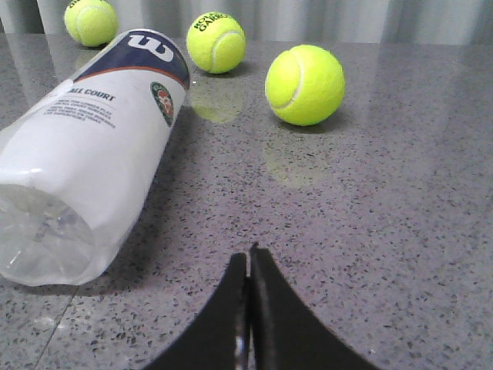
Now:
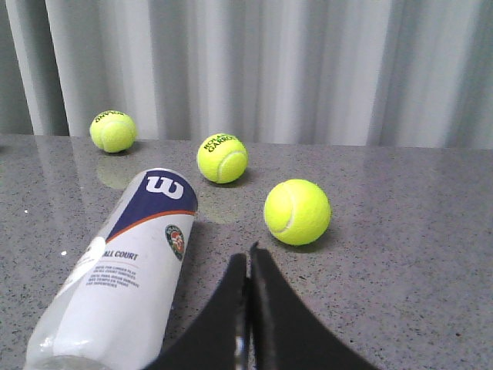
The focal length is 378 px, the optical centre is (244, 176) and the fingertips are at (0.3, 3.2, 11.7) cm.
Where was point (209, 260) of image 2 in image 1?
[201, 140]
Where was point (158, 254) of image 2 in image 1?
[141, 105]
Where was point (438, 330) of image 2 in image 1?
[475, 201]
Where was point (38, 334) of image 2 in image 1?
out of view
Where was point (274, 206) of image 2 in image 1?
[278, 73]
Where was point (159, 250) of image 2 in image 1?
[143, 102]
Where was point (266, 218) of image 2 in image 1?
[268, 91]
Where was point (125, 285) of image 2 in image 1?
[97, 121]
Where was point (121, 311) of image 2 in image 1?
[89, 144]
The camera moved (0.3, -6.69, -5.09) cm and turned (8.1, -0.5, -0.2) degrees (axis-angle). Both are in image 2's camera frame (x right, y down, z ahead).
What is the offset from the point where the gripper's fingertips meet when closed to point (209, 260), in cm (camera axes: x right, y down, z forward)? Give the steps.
In image 1: (201, 140)
Lens distortion: small
Without the rotation = (201, 140) rotated by (-8.1, 0.5, 0.2) degrees = (205, 193)
Disparity in y = 193 − 260 = -67 px
Pixels from centre = 193 − 176 = 17 px
Depth = (focal length × move down − pixels from centre × move ahead) ÷ disparity = (378 × (-6.69) − 17 × (-5.09)) ÷ (-67) = (-2528.82 − (-86.53)) ÷ (-67) = -2442.29 ÷ (-67) = 36.5 cm
Right of the camera = (x − centre x) × depth ÷ focal length = (209 − 244) × 36.5 ÷ 378 = -3.4 cm
Down from the camera = (y − centre y) × depth ÷ focal length = (260 − 176) × 36.5 ÷ 378 = 8.1 cm
Offset = (right, down, depth) − fingertips = (-3.4, 8.1, 36.5) − (0.3, 3.2, 11.7) = (-3.7, 4.9, 24.8) cm
If I closed now, would that point be between the fingertips? no
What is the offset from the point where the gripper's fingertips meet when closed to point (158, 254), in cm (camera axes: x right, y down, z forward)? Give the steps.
In image 1: (141, 105)
Lens distortion: small
Without the rotation = (141, 105) rotated by (-8.1, 0.5, 0.2) degrees = (146, 159)
Disparity in y = 159 − 254 = -95 px
Pixels from centre = 159 − 176 = -17 px
Depth = (focal length × move down − pixels from centre × move ahead) ÷ disparity = (378 × (-6.69) − (-17) × (-5.09)) ÷ (-95) = (-2528.82 − 86.53) ÷ (-95) = -2615.35 ÷ (-95) = 27.5 cm
Right of the camera = (x − centre x) × depth ÷ focal length = (158 − 244) × 27.5 ÷ 378 = -6.3 cm
Down from the camera = (y − centre y) × depth ÷ focal length = (254 − 176) × 27.5 ÷ 378 = 5.7 cm
Offset = (right, down, depth) − fingertips = (-6.3, 5.7, 27.5) − (0.3, 3.2, 11.7) = (-6.6, 2.5, 15.8) cm
If I closed now, would that point be between the fingertips? no
